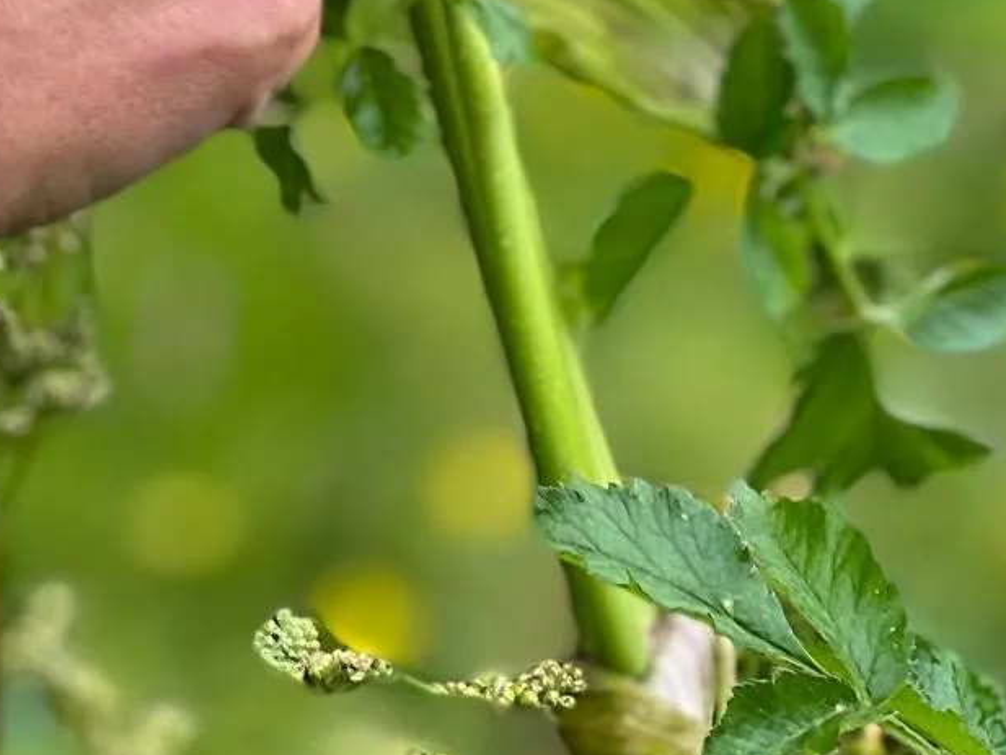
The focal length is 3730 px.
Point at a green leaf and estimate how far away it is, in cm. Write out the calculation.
Position in the image: (669, 558)
Endpoints: (543, 485), (812, 662)
Size in pixels = sqrt((812 - 543)**2 + (662 - 485)**2) = 322 px
Physical size ~ 3.9 cm
Distance from the camera = focal length * physical size / size in pixels = 3730 * 3.9 / 322 = 45.2 cm
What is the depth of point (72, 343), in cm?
61.0
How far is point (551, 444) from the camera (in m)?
0.540
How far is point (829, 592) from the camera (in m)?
0.450
